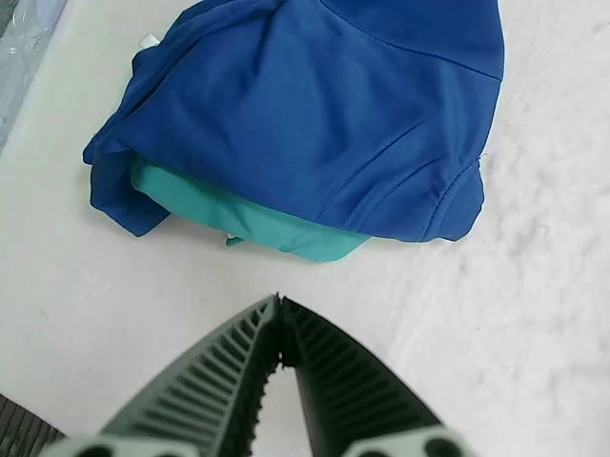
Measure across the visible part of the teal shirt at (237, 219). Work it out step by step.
Actual size ≈ 13.7 cm
Endpoints: (131, 183), (343, 256)
Size in the image = √((343 - 131)² + (256 - 183)²) = 224 px
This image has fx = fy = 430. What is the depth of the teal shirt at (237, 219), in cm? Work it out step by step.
Depth = focal length · actual size / size in the image = 430 · 13.7 / 224 = 26.3 cm
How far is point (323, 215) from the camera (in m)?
0.26
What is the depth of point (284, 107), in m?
0.24
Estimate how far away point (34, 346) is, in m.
0.33
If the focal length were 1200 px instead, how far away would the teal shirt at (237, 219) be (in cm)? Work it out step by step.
Depth = focal length · actual size / size in the image = 1200 · 13.7 / 224 = 73.4 cm
